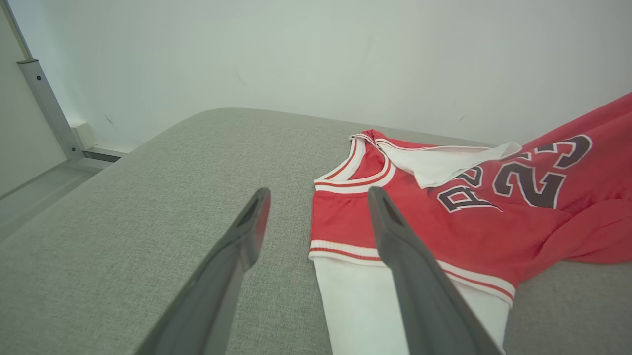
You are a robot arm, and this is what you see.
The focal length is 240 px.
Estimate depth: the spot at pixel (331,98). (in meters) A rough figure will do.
0.64 m
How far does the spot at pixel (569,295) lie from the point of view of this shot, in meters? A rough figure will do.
0.20 m
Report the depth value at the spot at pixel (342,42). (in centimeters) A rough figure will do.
56 cm
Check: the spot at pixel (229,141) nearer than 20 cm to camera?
No
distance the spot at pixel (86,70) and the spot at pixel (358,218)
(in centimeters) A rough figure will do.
95 cm
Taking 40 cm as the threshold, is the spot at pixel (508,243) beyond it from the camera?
No
